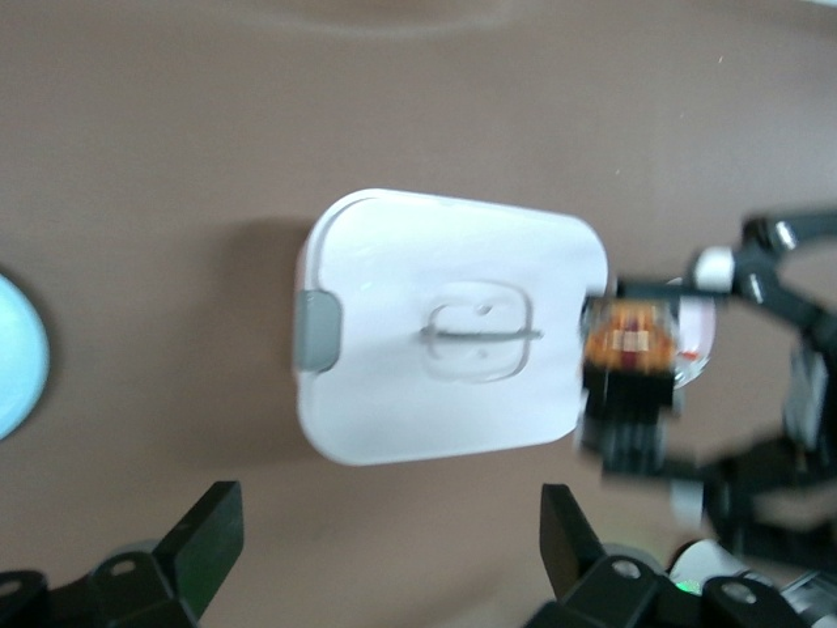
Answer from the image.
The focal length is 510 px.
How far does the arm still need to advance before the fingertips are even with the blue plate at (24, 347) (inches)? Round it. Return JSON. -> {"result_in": 11}
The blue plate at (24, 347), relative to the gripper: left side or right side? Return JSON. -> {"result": "left"}
